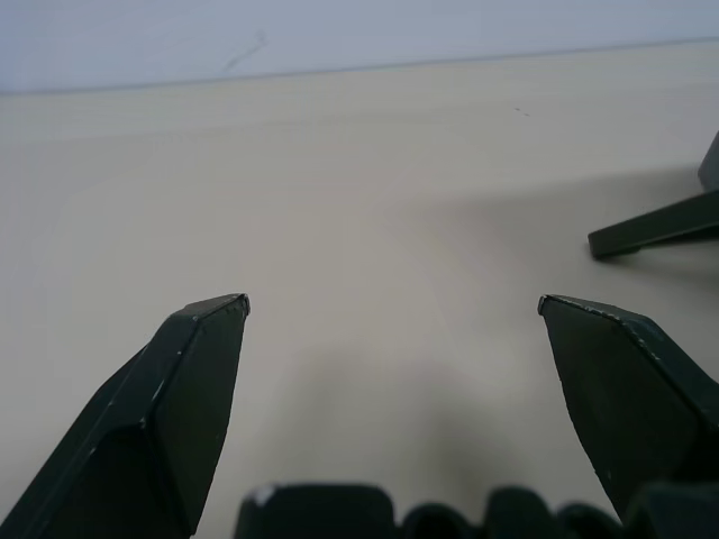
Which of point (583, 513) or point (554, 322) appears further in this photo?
point (554, 322)

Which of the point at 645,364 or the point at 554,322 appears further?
the point at 554,322

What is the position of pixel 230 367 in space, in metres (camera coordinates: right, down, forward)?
(-0.026, 0.019, 0.088)

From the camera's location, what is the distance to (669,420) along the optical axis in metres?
0.063

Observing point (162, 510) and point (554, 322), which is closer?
point (162, 510)

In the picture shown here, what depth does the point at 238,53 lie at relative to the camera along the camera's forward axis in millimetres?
409

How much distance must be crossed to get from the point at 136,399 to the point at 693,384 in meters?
0.078

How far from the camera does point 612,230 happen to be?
0.571 feet

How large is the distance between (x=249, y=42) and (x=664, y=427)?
43.9 centimetres

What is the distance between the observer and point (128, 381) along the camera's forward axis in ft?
0.207

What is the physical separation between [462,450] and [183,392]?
0.217ft

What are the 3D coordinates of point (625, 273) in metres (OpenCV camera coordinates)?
(0.107, 0.001, 0.178)

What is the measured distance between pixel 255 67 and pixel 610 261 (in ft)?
1.193

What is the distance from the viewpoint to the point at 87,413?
6.0 cm

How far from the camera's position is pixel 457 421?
0.353 feet

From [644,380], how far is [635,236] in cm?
11.7

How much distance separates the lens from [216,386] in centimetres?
7.9

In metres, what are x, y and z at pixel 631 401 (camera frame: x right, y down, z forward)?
(0.043, 0.021, 0.070)

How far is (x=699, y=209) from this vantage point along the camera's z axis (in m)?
0.141

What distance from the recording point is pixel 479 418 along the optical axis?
0.107 metres

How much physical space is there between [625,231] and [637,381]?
12.0 centimetres
